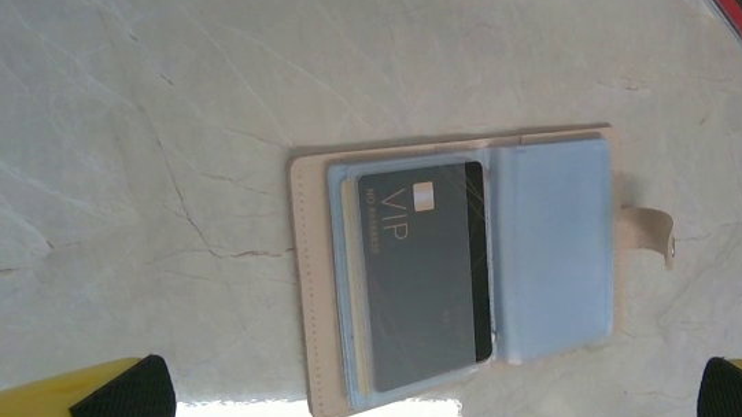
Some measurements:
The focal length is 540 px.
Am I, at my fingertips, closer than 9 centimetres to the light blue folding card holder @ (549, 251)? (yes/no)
no
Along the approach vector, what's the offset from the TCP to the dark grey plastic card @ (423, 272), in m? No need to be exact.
approx. 0.11 metres
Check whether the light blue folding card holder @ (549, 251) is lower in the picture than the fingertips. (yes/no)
no
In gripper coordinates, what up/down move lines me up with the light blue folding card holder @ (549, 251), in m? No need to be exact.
down: 0.06 metres
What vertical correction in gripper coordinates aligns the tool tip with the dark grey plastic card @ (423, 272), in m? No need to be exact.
down: 0.05 metres
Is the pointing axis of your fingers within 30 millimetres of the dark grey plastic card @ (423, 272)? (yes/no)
no
